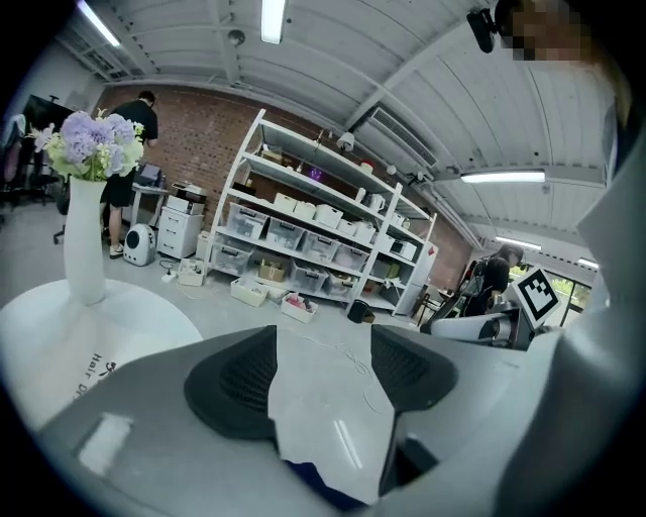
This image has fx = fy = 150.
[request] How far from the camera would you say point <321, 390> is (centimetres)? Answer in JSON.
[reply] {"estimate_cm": 78.3}
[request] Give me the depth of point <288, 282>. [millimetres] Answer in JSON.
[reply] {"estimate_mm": 1840}
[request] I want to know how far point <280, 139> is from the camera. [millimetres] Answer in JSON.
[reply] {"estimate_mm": 1550}
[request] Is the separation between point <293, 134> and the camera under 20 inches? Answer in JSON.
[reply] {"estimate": false}
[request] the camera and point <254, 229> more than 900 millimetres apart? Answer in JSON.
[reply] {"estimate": true}
